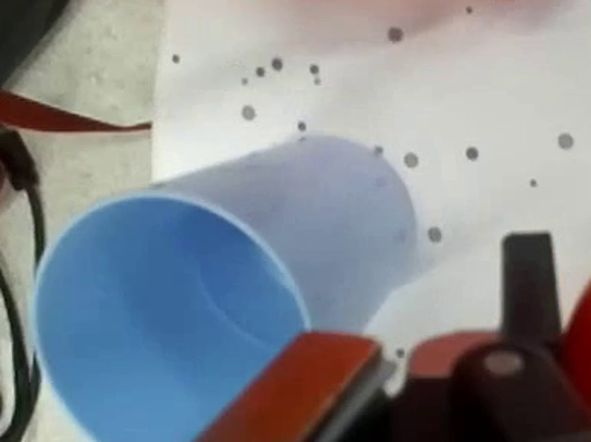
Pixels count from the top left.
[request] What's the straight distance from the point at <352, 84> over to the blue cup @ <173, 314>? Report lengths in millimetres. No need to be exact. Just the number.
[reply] 61
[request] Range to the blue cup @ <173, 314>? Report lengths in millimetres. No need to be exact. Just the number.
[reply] 205
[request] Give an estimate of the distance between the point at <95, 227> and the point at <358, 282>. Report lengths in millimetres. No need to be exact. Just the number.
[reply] 45
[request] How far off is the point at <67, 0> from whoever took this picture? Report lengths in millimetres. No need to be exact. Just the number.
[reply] 892
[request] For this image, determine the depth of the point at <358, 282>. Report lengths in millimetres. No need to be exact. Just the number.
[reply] 202
